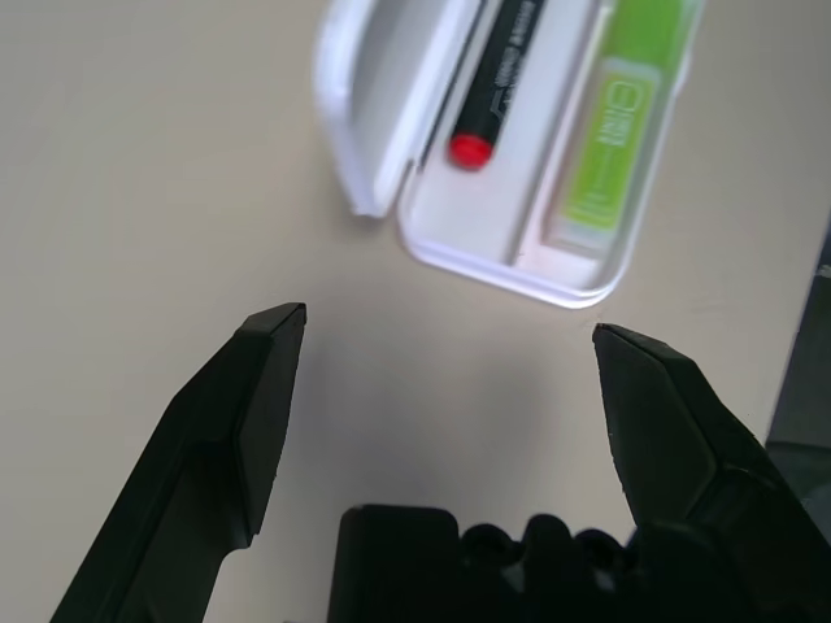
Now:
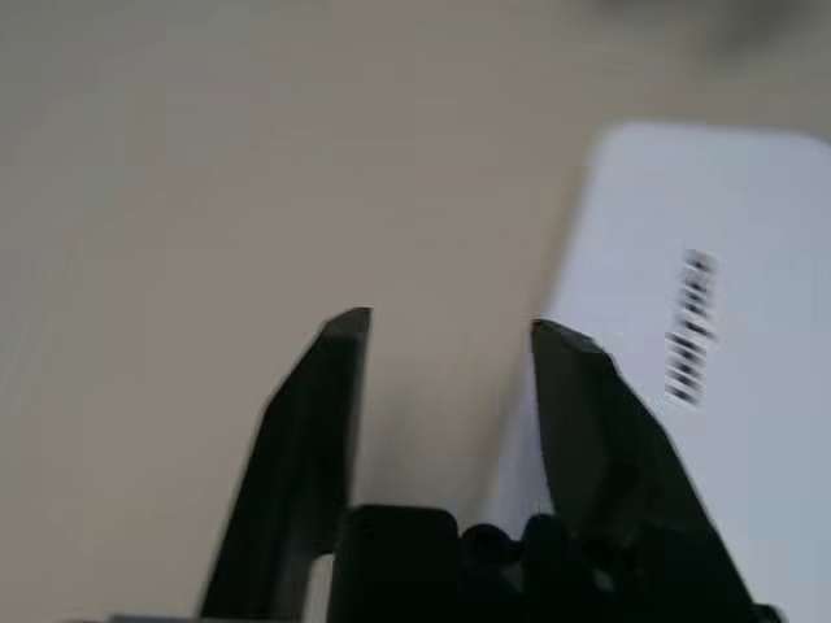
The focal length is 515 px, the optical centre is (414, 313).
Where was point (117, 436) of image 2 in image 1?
[76, 141]
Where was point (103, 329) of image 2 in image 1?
[26, 41]
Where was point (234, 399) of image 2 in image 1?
[184, 107]
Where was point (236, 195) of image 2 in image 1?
out of view
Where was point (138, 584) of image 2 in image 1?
[128, 249]
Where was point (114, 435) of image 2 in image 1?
[72, 140]
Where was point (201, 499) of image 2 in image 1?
[170, 187]
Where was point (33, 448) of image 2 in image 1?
out of view
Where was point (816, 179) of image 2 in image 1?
out of view
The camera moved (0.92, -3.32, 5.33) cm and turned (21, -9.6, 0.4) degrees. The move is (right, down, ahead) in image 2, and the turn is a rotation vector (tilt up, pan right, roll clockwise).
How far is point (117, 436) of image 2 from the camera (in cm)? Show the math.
Match in image 1: (76, 141)
Lens distortion: small
Without the rotation = (76, 141) rotated by (-21, 9.6, -0.4) degrees = (200, 344)
Disparity in y = 344 - 436 = -92 px
Pixels from centre = 344 - 313 = 31 px
Depth = (focal length * move down - pixels from centre * move ahead) / disparity = (515 * (-3.32) - 31 * 5.33) / (-92) = (-1709.8 - 165.23) / (-92) = -1875.03 / (-92) = 20.4 cm
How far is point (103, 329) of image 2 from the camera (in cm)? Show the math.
Match in image 1: (26, 41)
Lens distortion: small
Without the rotation = (26, 41) rotated by (-21, 9.6, -0.4) degrees = (177, 267)
Disparity in x = 177 - 103 = 74 px
Pixels from centre = 177 - 414 = -237 px
Depth = (focal length * move right - pixels from centre * move ahead) / disparity = (515 * 0.92 - (-237) * 5.33) / 74 = (473.8 - (-1263.21)) / 74 = 1737.01 / 74 = 23.5 cm
